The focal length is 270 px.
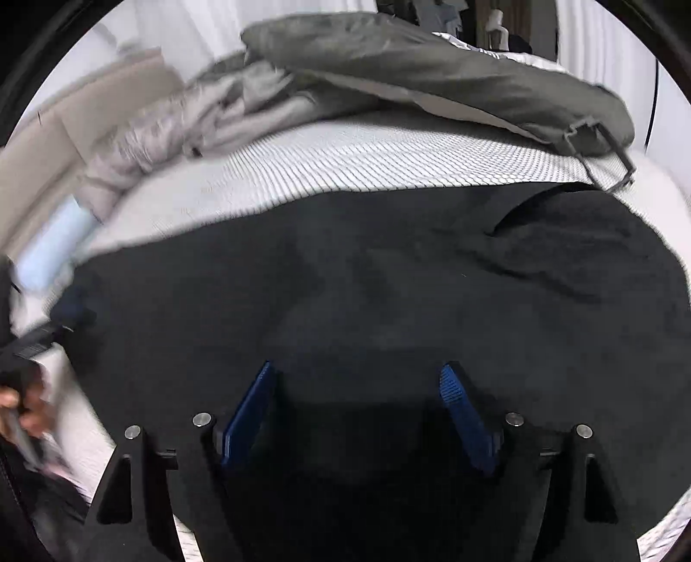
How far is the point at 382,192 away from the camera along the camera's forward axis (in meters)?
0.273

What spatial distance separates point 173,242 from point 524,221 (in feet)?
1.479

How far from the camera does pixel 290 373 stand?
0.171 m

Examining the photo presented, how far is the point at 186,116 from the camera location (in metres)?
0.567

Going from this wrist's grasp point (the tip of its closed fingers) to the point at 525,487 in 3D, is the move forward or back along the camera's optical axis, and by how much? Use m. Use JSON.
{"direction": "back", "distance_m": 0.086}

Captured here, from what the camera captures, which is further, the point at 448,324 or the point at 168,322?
the point at 168,322

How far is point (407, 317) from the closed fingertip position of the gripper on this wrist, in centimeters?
6.7

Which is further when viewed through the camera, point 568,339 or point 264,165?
point 264,165

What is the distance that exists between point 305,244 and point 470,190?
0.173 m

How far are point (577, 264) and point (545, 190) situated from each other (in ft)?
0.282

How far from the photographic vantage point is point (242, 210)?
1.203ft

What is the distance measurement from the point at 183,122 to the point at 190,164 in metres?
0.150

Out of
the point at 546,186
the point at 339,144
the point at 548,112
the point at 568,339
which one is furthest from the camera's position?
the point at 339,144

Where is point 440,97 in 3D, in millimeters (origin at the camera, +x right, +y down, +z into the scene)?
(149, -343, 354)

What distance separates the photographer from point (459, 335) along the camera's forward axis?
0.166 metres

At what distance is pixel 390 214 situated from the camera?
0.249 metres

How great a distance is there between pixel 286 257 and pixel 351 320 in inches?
3.92

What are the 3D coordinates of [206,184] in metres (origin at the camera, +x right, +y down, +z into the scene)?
(-0.332, -0.244, 0.494)

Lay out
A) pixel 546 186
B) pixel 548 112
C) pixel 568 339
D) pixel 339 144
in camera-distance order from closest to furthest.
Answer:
pixel 568 339, pixel 546 186, pixel 548 112, pixel 339 144

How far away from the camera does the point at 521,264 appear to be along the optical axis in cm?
18.3

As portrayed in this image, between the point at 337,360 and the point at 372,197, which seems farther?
the point at 372,197

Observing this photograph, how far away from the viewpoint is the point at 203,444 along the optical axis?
0.204ft

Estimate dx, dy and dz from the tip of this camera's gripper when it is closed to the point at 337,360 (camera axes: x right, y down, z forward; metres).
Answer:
(-0.013, 0.008, 0.042)

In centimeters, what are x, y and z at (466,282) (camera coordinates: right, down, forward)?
(8.4, -0.9, 18.9)

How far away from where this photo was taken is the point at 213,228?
322 mm

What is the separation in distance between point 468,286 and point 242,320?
182 mm

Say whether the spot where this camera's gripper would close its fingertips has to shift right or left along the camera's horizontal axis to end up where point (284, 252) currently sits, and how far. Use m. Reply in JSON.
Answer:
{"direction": "left", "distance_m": 0.069}
